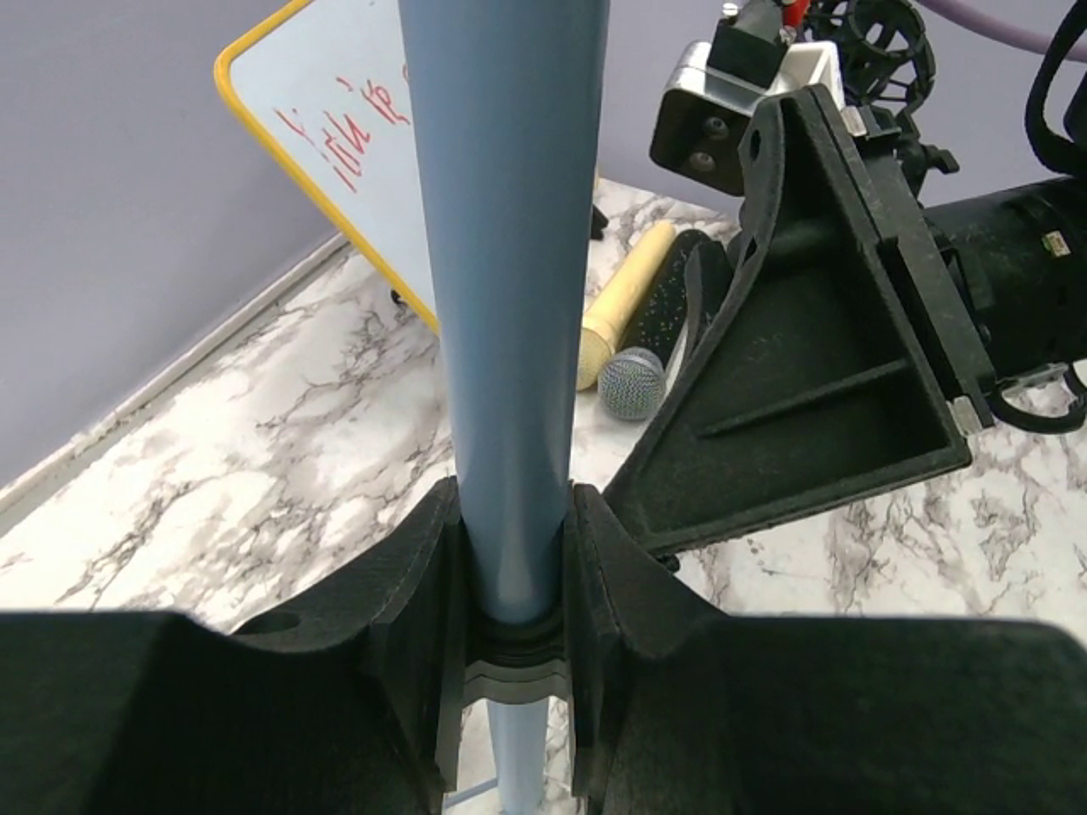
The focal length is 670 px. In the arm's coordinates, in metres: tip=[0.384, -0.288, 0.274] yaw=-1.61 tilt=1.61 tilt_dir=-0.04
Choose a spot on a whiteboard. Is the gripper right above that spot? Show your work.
Whiteboard: at (315, 80)
Going straight down, the gripper lands at: (520, 792)
Error right in the picture ≈ -0.132 m
Error up in the picture ≈ 0.333 m
Picture right, in the arm's axes = (cos(yaw), sin(yaw)) = (cos(-1.61), sin(-1.61)) = (-0.039, -0.999)
Picture up, in the arm's axes = (-sin(yaw), cos(yaw)) = (0.999, -0.039)
Move = error right × picture right + error up × picture up = -0.132 × (-0.039, -0.999) + 0.333 × (0.999, -0.039) = (0.338, 0.119) m
Target = tip + move = (0.384, -0.288) + (0.338, 0.119) = (0.722, -0.169) m
Length of the move = √(0.338² + 0.119²) = 0.358 m
Lined up (within 0.02 m)? 0.358 ≥ 0.02, so no
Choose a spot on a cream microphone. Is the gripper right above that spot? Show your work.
Cream microphone: at (608, 313)
Going straight down, the gripper lands at: (520, 792)
Error right in the picture ≈ 0.062 m
Error up in the picture ≈ 0.332 m
Picture right, in the arm's axes = (cos(yaw), sin(yaw)) = (cos(-1.61), sin(-1.61)) = (-0.039, -0.999)
Picture up, in the arm's axes = (-sin(yaw), cos(yaw)) = (0.999, -0.039)
Move = error right × picture right + error up × picture up = 0.062 × (-0.039, -0.999) + 0.332 × (0.999, -0.039) = (0.329, -0.075) m
Target = tip + move = (0.384, -0.288) + (0.329, -0.075) = (0.713, -0.363) m
Length of the move = √(0.329² + (-0.075)²) = 0.337 m
Lined up (within 0.02 m)? 0.337 ≥ 0.02, so no
